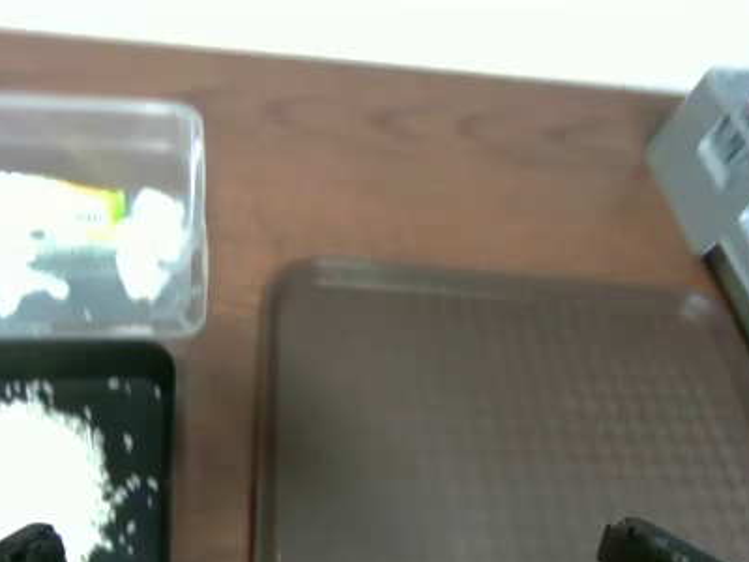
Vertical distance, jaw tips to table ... 29.5cm
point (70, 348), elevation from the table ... 3.1cm
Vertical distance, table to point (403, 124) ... 0.0cm
